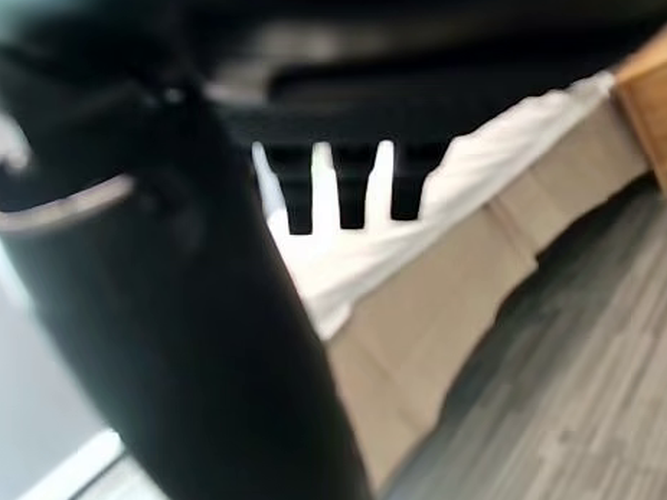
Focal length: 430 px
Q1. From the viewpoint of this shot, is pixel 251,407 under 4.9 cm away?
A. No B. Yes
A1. A

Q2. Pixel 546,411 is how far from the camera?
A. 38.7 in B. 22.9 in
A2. A

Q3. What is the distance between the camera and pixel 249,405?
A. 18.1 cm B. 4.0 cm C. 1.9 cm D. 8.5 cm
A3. D

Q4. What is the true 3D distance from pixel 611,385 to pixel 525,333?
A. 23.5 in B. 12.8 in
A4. B

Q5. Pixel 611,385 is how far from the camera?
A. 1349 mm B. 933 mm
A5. B

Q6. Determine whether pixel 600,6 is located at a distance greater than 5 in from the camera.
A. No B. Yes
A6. A

